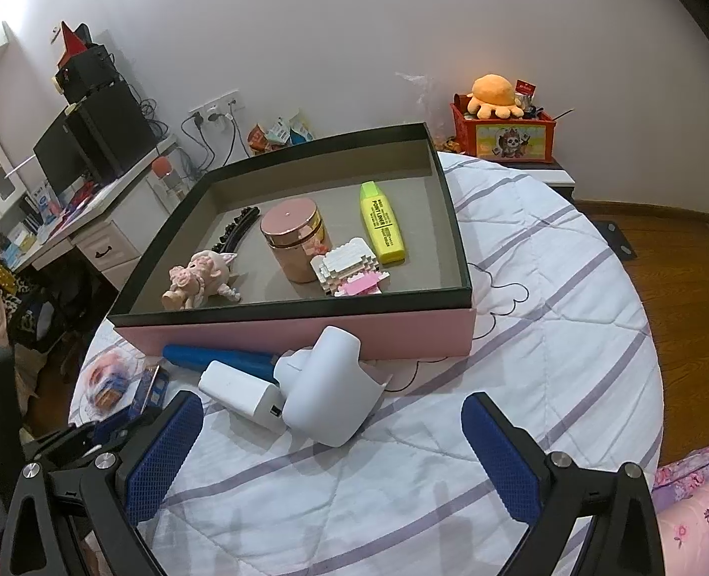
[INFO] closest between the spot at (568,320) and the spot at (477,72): The spot at (568,320).
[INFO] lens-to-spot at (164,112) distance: 100.4 cm.
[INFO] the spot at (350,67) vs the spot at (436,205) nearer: The spot at (436,205).
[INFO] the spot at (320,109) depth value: 102.9 cm.
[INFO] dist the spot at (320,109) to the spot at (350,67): 20.7 cm.
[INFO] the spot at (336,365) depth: 14.8 cm.
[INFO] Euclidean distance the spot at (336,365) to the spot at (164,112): 143.1 cm.
